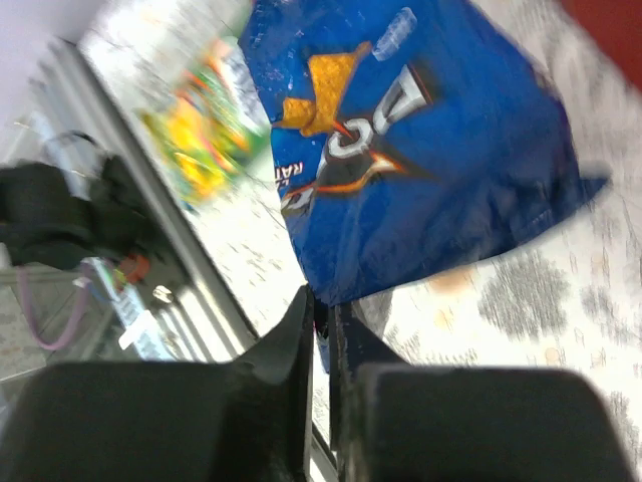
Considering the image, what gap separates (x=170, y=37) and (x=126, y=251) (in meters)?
0.254

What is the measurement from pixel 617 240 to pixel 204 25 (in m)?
0.444

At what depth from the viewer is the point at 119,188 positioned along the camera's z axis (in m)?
0.468

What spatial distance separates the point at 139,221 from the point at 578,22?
0.434 m

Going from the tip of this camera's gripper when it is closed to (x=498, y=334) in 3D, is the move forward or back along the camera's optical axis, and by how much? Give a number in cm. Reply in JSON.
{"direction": "forward", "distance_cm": 14.7}

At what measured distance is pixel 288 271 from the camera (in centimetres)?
37.6

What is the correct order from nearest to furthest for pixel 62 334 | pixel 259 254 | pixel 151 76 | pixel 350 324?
pixel 350 324 → pixel 259 254 → pixel 151 76 → pixel 62 334

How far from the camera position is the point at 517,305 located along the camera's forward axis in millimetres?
291

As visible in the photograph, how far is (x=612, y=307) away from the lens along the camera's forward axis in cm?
26.6

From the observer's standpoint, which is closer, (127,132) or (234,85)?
(234,85)

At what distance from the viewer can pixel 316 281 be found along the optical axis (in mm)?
135

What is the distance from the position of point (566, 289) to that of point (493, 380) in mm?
292

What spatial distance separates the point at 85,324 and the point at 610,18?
0.612 metres

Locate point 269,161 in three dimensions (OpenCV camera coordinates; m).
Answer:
(-0.055, -0.084, 0.390)

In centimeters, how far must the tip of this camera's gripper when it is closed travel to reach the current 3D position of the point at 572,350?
22.4

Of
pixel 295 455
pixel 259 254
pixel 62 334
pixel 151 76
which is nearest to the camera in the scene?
pixel 295 455

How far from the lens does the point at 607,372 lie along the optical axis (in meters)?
0.266

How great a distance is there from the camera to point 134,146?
0.475 meters

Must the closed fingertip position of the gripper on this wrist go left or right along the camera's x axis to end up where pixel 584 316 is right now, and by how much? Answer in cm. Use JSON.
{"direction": "right", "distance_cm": 18.3}

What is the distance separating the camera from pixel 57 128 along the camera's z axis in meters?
0.540

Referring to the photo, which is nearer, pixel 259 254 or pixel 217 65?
pixel 259 254

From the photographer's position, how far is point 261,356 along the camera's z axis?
0.264 ft

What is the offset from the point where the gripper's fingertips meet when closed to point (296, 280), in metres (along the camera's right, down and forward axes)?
(-0.026, 0.015, 0.223)

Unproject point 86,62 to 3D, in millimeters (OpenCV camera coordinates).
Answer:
(-319, -245, 520)

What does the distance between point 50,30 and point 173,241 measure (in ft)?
1.151

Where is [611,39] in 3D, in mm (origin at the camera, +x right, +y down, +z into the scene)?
(199, -143, 270)

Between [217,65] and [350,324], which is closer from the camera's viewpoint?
[350,324]
